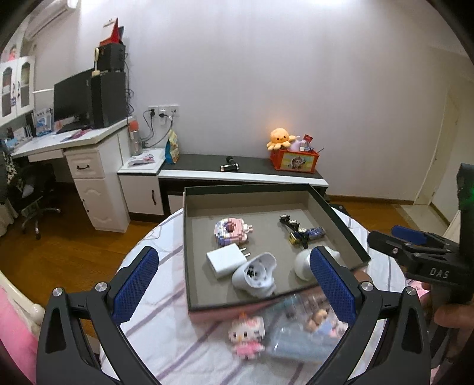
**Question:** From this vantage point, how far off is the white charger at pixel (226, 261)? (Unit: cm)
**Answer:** I'd estimate 25.1 centimetres.

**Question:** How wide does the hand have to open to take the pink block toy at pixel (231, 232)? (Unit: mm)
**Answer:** Looks like 66 millimetres.

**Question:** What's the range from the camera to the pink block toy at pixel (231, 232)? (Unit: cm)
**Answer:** Looks like 29.4 centimetres.

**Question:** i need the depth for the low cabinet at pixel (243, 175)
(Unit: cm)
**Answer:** Around 116.5 centimetres.

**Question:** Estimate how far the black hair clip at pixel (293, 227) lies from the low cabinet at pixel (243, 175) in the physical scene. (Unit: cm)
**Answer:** Estimated: 86.6 centimetres.

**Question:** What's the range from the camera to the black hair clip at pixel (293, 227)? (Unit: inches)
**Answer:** About 12.6 inches.

